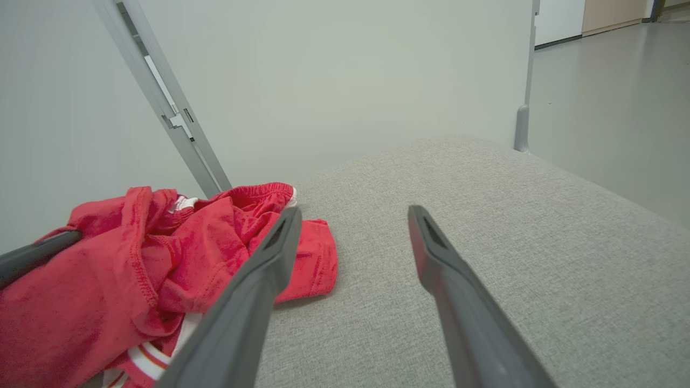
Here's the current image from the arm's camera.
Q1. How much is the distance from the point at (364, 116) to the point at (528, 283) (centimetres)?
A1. 61.1 centimetres

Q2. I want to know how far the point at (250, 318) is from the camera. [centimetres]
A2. 6.5 centimetres

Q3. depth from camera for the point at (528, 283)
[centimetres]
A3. 20.3 centimetres

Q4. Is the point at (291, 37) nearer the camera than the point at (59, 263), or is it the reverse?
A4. the point at (59, 263)

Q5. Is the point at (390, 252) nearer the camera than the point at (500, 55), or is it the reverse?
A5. the point at (390, 252)

